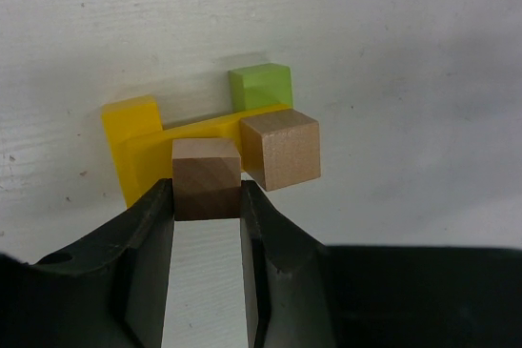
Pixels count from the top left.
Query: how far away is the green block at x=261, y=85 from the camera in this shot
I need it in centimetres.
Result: The green block at x=261, y=85 is at a depth of 17.6 centimetres.
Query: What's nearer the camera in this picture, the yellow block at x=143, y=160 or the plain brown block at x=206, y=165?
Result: Between the yellow block at x=143, y=160 and the plain brown block at x=206, y=165, the one that comes first in depth is the plain brown block.
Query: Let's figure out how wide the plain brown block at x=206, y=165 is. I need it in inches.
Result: A gripper closing on the plain brown block at x=206, y=165 needs an opening of about 1.0 inches.
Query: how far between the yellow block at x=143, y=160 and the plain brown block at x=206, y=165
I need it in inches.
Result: The distance separating the yellow block at x=143, y=160 and the plain brown block at x=206, y=165 is roughly 1.4 inches.
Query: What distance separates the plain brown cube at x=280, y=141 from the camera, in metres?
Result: The plain brown cube at x=280, y=141 has a depth from the camera of 0.145 metres.
